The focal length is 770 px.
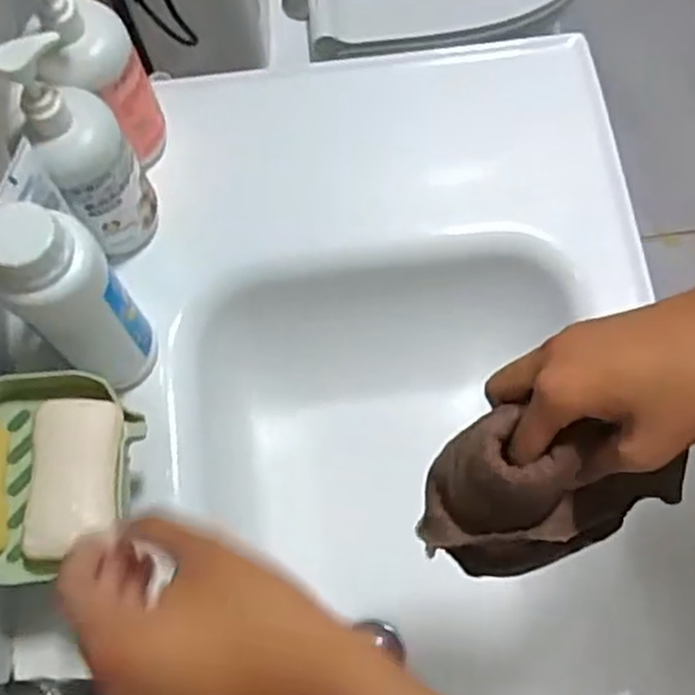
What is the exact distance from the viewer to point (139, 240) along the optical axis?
0.634 m

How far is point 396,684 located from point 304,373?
0.424 metres

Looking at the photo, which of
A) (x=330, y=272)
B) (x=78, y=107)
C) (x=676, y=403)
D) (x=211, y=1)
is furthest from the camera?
(x=211, y=1)

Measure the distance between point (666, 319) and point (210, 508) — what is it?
461mm

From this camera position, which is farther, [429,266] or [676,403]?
[429,266]

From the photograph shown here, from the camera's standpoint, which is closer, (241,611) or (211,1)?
(241,611)

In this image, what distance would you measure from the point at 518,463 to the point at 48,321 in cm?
30.6

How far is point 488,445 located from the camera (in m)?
0.358

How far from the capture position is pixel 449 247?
0.648 m

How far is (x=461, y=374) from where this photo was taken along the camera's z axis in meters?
0.709

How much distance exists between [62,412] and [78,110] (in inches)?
8.28

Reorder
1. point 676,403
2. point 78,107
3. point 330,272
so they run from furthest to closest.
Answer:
point 330,272 > point 78,107 > point 676,403

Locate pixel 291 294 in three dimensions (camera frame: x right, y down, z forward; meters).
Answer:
(-0.046, -0.044, 0.651)

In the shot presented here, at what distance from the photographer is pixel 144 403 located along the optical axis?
0.635m

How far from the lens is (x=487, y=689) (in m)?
0.661

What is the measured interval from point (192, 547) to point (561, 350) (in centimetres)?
18.2

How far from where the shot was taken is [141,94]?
0.618m

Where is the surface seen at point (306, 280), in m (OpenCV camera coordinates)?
(-0.034, -0.054, 0.646)

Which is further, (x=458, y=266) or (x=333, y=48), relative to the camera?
(x=333, y=48)

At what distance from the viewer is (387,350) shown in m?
0.692

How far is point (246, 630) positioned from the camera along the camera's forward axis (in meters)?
0.291

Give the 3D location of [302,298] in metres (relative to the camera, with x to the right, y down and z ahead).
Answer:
(-0.037, -0.040, 0.655)

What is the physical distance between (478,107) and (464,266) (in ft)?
0.572
